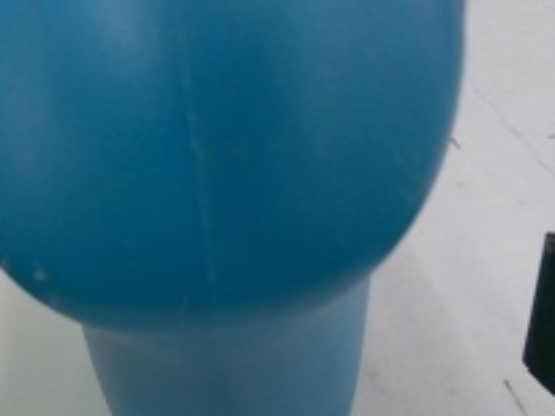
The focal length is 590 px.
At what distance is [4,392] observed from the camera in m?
0.182

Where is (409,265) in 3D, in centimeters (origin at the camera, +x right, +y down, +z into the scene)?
(4.5, 2.0, 21.5)

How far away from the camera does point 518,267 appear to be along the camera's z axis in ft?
0.705

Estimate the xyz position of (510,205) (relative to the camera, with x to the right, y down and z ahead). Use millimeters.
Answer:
(85, -1, 232)

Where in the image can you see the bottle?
(183,129)

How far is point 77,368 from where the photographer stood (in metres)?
0.188

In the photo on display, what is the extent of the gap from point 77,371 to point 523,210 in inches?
6.67

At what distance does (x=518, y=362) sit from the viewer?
193mm

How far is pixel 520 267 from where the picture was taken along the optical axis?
21.5cm

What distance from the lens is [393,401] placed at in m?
0.184

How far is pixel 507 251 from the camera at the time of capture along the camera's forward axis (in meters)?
0.219

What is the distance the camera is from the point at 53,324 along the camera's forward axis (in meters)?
0.198
